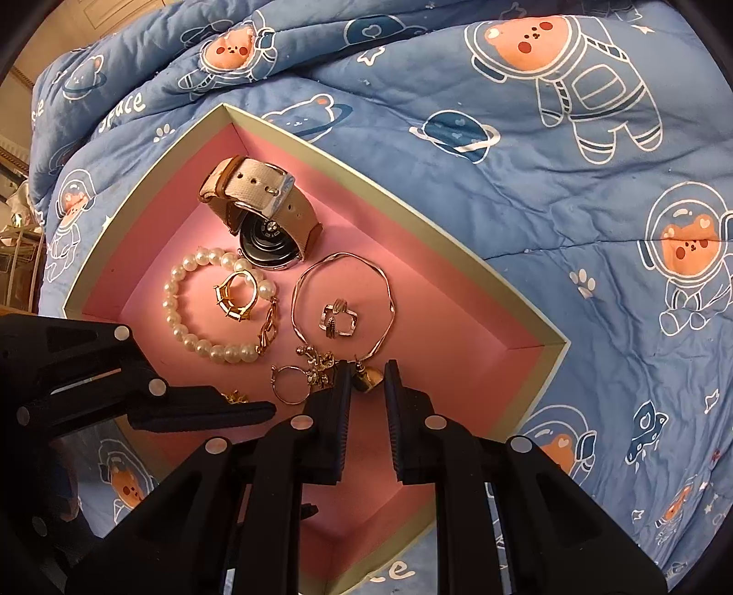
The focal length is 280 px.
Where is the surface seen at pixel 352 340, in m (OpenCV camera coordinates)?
(-0.006, 0.021, 0.130)

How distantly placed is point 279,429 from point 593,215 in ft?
0.605

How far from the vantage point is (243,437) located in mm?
121

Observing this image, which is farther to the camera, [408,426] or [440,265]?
[440,265]

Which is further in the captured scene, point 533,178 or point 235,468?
point 533,178

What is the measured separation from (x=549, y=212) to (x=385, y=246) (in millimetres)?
104

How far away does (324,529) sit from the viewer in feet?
0.357

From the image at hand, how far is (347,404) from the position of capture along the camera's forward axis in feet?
0.301

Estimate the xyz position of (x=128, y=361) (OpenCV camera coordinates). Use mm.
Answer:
(-90, 25, 76)

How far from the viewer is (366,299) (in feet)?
0.440

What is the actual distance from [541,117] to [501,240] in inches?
2.95

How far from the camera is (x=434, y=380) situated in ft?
0.414

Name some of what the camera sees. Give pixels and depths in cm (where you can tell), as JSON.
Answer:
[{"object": "quilt", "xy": [549, 183], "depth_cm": 12.8}, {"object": "hoop earring", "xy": [289, 385]}, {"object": "thin bangle", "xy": [344, 302]}, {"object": "pink-lined box", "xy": [457, 247], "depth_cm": 9.1}, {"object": "pearl bracelet", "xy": [179, 316]}, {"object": "beige-strapped watch", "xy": [270, 206], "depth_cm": 9.1}]

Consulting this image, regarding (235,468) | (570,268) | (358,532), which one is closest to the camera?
(235,468)

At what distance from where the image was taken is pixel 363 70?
0.140 metres

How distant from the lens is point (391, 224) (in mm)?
111

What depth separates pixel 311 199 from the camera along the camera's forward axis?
0.475 feet

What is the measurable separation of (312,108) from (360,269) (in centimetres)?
11.6
